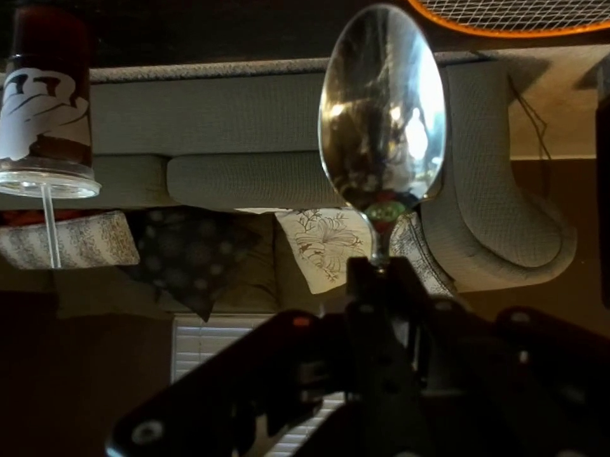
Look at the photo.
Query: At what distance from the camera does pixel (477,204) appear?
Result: 113.1 cm
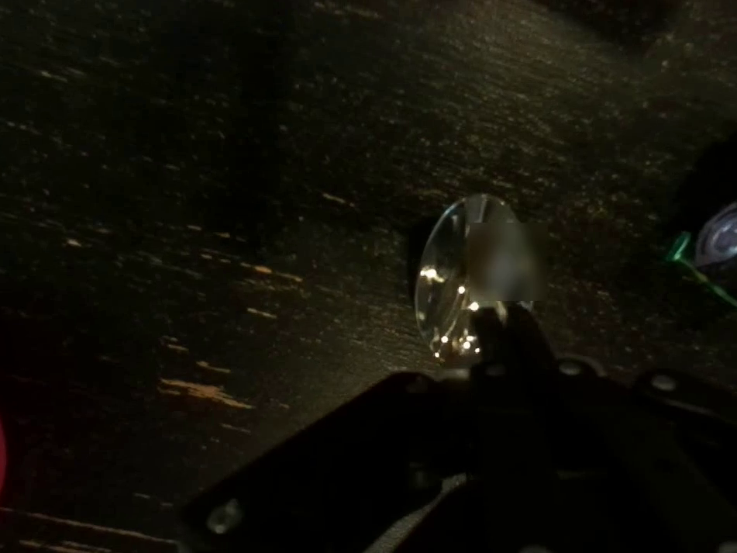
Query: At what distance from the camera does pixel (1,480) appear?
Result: 20.8 cm
